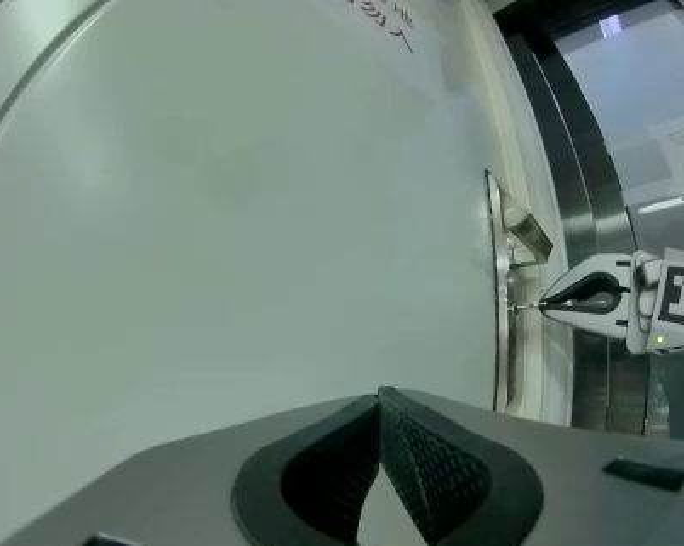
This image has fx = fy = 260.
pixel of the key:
column 523, row 307
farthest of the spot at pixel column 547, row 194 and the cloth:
not in this picture
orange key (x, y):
no orange key in view
